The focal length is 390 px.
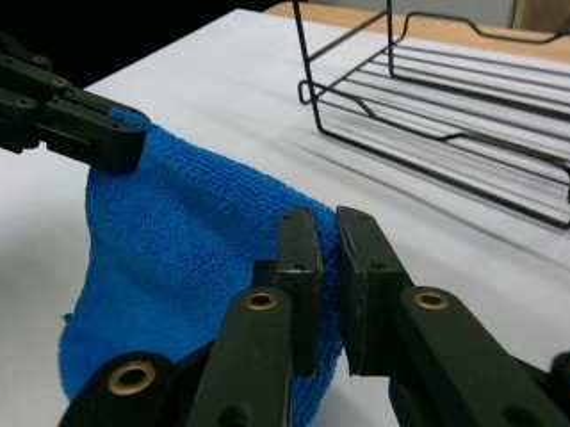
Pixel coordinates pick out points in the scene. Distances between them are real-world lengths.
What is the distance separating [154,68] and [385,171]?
15.25 inches

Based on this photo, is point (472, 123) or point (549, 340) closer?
point (549, 340)

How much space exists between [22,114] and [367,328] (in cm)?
16.2

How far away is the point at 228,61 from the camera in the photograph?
0.488m

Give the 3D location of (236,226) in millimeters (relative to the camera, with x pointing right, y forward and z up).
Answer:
(-17, 135, -5)

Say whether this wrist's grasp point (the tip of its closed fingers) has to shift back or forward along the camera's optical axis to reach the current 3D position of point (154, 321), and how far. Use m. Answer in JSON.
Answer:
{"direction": "forward", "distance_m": 0.048}

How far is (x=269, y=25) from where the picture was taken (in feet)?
1.789

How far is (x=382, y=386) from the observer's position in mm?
180

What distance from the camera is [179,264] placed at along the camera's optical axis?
158 mm

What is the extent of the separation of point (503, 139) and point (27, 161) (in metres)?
0.454

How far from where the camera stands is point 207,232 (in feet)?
0.509

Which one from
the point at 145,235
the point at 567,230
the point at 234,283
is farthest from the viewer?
the point at 567,230

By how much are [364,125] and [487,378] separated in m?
0.298

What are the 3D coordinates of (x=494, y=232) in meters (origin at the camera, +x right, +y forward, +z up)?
(0.124, 0.226, -0.011)

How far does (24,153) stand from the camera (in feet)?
1.408

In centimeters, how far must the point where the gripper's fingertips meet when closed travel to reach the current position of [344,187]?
17.3

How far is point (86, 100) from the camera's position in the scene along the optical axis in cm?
17.6

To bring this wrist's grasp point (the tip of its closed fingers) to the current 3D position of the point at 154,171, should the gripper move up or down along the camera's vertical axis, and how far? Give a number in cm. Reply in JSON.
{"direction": "up", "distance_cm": 2.5}

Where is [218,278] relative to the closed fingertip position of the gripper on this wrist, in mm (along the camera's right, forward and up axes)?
(-34, 26, -17)

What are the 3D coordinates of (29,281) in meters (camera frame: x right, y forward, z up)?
(-0.185, 0.281, -0.050)

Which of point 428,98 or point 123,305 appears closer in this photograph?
point 123,305

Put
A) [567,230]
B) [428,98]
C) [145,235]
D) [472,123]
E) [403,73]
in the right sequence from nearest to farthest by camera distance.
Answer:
[145,235] → [567,230] → [472,123] → [428,98] → [403,73]

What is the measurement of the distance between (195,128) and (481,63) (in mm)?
282

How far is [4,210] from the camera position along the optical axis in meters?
0.355

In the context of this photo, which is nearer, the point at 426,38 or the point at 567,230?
the point at 567,230

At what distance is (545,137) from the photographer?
27.3 centimetres

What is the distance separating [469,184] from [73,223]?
30.5 centimetres
